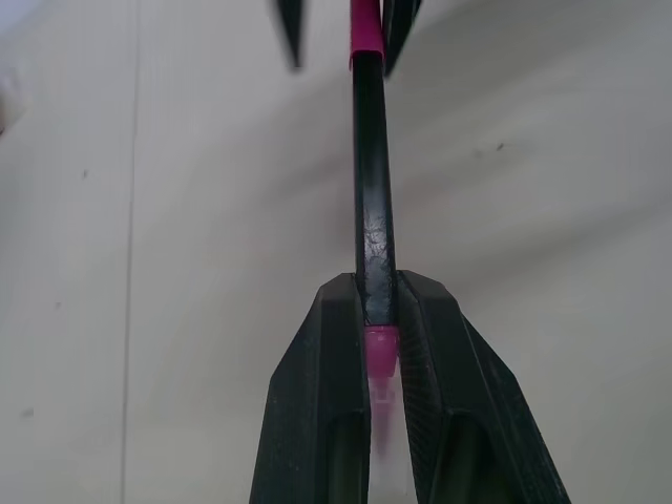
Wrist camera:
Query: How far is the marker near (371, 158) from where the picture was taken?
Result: approx. 0.104 metres
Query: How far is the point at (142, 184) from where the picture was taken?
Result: approx. 0.302 metres
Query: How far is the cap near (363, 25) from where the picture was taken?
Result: approx. 0.117 metres
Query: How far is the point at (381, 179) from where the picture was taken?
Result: approx. 0.102 metres
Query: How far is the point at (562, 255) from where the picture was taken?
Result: approx. 0.153 metres
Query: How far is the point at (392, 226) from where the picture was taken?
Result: approx. 0.099 metres
